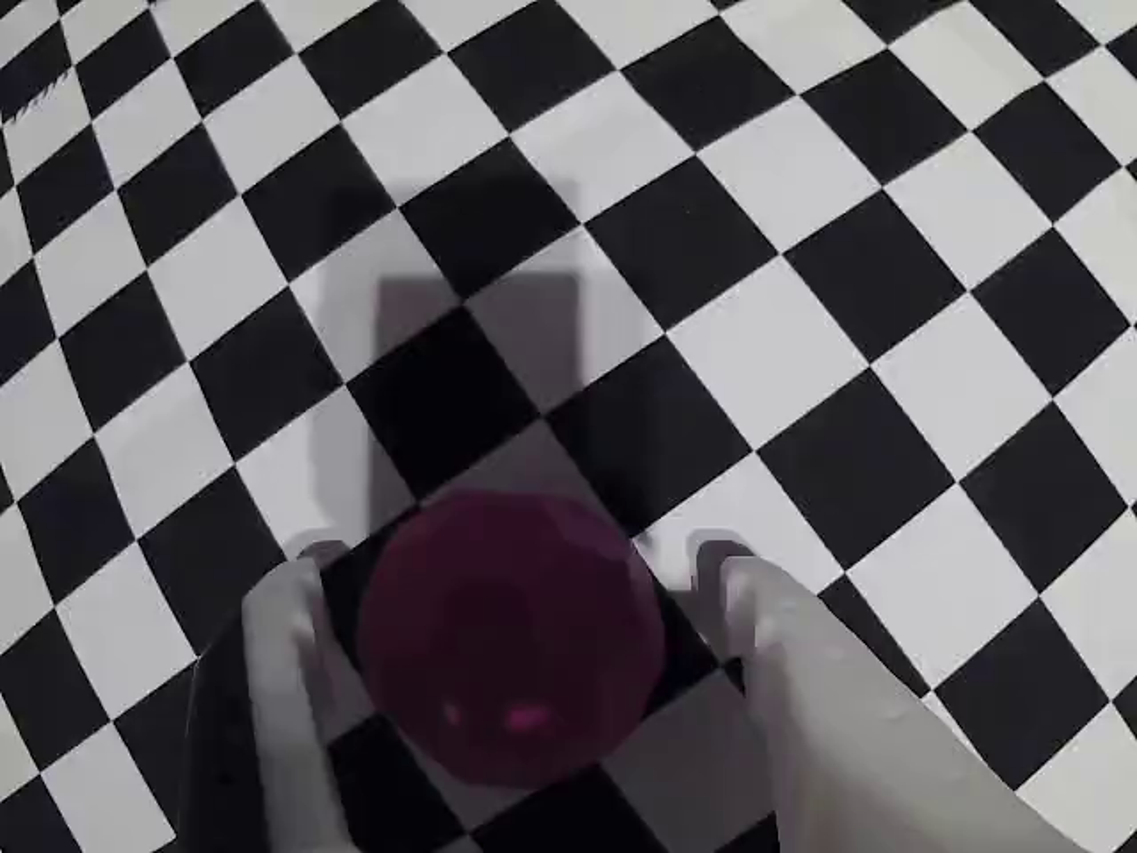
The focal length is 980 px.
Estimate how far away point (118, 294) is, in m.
0.139
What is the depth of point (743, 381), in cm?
13.2
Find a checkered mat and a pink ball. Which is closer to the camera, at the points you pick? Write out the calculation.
Checkered mat: at (837, 374), depth ≈ 13.2 cm
Pink ball: at (512, 642), depth ≈ 9.4 cm
Comparison: 9.4 < 13.2
Closer: pink ball
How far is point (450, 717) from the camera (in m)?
0.094
